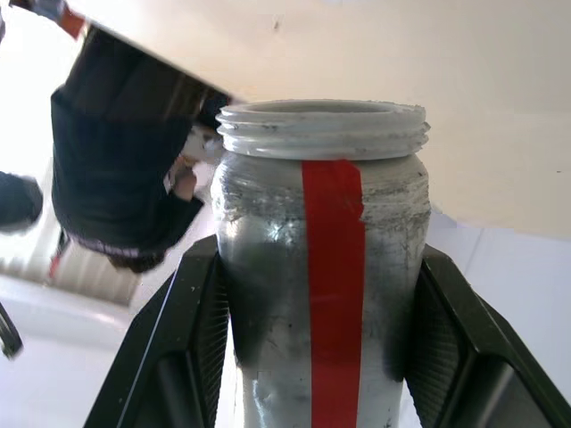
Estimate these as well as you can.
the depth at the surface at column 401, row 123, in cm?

About 6 cm

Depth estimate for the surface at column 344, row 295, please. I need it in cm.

About 7 cm

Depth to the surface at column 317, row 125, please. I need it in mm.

About 60 mm

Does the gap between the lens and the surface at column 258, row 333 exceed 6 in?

No

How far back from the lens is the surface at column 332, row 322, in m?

About 0.07 m

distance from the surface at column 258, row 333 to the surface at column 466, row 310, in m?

About 0.04 m

